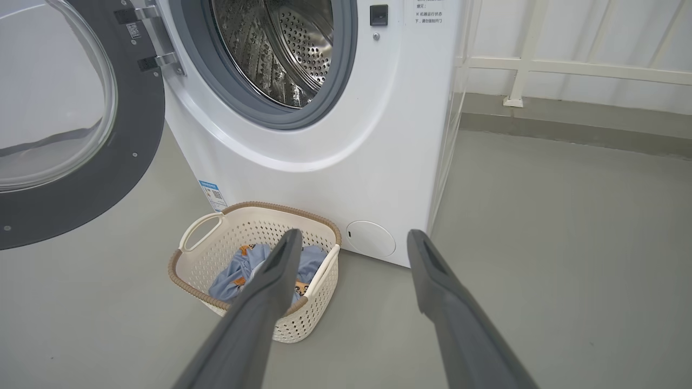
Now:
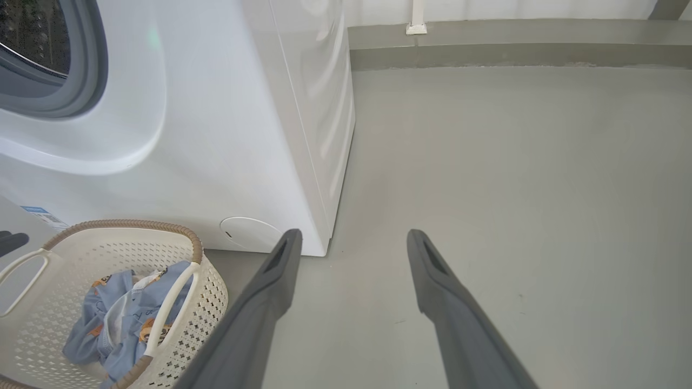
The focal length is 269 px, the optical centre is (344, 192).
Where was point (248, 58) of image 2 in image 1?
[441, 117]
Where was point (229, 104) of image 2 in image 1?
[412, 140]
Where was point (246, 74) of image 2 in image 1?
[434, 125]
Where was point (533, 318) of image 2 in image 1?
[605, 364]
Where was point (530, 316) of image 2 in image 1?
[603, 362]
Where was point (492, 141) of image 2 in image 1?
[579, 210]
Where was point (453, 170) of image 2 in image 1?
[539, 227]
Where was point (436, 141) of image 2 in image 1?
[524, 200]
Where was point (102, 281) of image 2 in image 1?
[250, 246]
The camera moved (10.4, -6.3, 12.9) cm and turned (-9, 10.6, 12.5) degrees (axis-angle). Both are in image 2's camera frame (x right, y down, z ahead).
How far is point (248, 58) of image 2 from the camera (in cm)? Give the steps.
Same point in image 1: (441, 117)
Lens distortion: small
With the camera's turn undone = (441, 117) rotated by (9, -10.6, -12.5) degrees = (369, 59)
Parallax in x = 369 - 248 = 121 px
Pixels from centre = 369 - 344 = 25 px
Depth = (focal length * move right - pixels from centre * move ahead) / parallax = (269 * 10.4 - 25 * 12.9) / 121 = (2797.6 - 322.5) / 121 = 2475.1 / 121 = 20.5 cm
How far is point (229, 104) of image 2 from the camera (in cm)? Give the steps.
Same point in image 1: (412, 140)
Lens distortion: small
With the camera's turn undone = (412, 140) rotated by (9, -10.6, -12.5) degrees = (345, 88)
Parallax in x = 345 - 229 = 116 px
Pixels from centre = 345 - 344 = 1 px
Depth = (focal length * move right - pixels from centre * move ahead) / parallax = (269 * 10.4 - 1 * 12.9) / 116 = (2797.6 - 12.9) / 116 = 2784.7 / 116 = 24.0 cm
